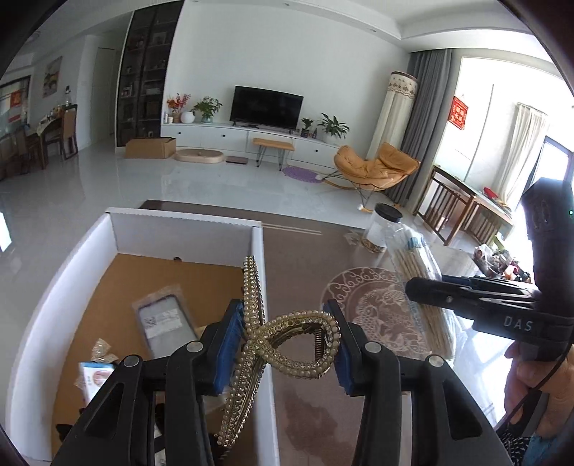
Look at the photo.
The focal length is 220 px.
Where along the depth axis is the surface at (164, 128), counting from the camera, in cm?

about 228 cm

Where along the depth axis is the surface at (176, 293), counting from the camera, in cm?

about 33 cm

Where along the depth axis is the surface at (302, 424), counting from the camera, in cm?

about 22 cm

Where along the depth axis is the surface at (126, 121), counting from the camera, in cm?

about 213 cm

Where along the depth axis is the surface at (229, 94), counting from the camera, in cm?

about 225 cm

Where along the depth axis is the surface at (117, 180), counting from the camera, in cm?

about 174 cm

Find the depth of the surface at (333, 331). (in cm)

about 9 cm

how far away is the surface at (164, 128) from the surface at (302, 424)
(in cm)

about 314 cm

